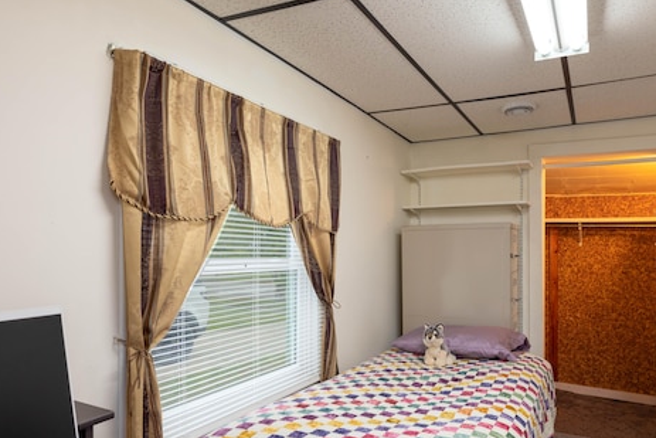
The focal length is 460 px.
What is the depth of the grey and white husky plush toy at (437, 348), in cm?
278.3
